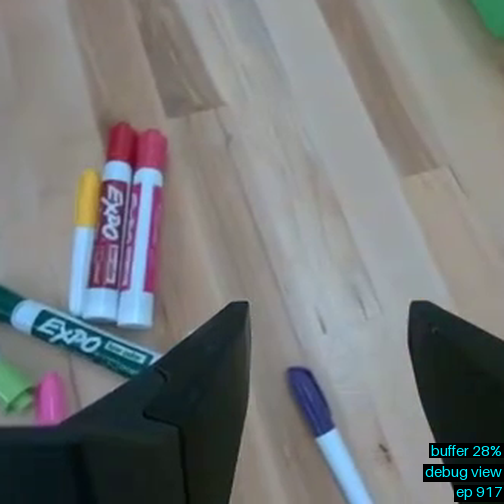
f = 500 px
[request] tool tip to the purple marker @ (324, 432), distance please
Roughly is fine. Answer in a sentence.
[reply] That's about 0.17 meters.
